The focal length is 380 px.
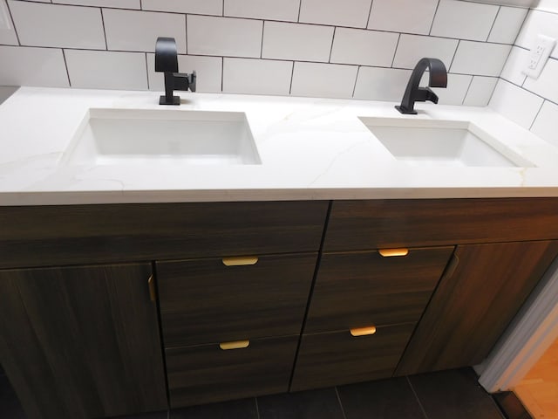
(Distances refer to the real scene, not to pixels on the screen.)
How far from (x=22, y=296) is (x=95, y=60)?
677 mm

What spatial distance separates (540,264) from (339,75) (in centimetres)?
84

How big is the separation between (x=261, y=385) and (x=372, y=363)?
0.38 meters

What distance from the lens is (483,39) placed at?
125 cm

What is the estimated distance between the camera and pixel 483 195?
0.88 metres

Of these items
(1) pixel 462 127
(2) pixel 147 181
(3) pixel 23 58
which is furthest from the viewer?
(1) pixel 462 127

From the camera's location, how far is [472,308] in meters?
1.18

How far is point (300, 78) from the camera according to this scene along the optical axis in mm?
1233

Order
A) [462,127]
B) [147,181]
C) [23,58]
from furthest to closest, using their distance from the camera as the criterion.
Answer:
[462,127]
[23,58]
[147,181]

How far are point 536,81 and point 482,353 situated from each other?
0.94 m

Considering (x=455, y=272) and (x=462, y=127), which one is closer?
(x=455, y=272)

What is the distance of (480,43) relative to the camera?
126 centimetres

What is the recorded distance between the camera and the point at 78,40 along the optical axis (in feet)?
3.47

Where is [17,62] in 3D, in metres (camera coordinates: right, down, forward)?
(-0.73, -0.41, 1.06)

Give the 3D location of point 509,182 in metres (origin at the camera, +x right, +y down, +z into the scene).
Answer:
(0.55, -0.07, 0.90)

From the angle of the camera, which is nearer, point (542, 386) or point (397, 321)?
point (397, 321)

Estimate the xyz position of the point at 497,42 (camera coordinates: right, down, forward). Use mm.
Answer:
(731, -559, 1262)

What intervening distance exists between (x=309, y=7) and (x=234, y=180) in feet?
2.17

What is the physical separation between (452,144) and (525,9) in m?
0.47

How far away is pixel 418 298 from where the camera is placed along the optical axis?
1.10m

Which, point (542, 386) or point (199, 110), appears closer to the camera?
point (199, 110)

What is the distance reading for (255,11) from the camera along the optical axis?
1099mm

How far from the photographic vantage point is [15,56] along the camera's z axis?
1047 millimetres
